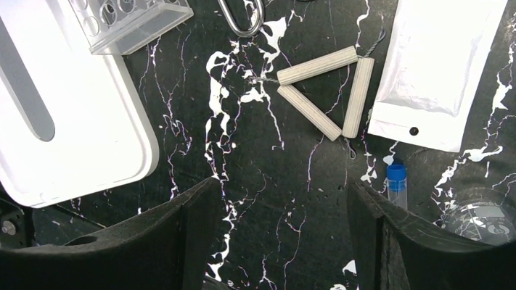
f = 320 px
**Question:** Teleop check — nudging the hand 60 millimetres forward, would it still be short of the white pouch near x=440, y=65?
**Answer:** Yes.

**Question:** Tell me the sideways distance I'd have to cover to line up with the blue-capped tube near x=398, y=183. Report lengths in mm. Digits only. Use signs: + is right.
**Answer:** 77

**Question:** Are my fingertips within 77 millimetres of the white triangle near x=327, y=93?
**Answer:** No.

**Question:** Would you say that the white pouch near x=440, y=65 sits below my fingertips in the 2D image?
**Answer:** No.

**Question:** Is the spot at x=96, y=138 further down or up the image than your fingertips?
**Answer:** Up.

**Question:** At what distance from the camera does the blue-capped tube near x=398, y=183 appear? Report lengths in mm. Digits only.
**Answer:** 216

